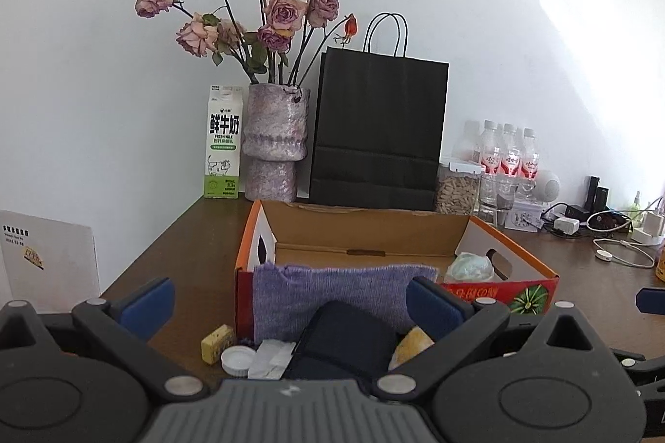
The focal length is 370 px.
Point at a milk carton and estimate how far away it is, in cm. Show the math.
Location: (225, 104)
Endpoints: (206, 141), (240, 142)
Apparent size = √((240 − 206)² + (142 − 141)²) = 34 px
Physical size ≈ 6.9 cm
Distance = focal length × physical size / apparent size = 370 × 6.9 / 34 = 75.1 cm
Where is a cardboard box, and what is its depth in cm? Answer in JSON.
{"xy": [317, 236], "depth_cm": 51.5}
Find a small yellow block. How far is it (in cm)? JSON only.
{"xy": [219, 340], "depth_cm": 27.0}
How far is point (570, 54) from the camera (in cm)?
71.5
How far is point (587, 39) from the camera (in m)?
0.698
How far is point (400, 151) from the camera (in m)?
0.694
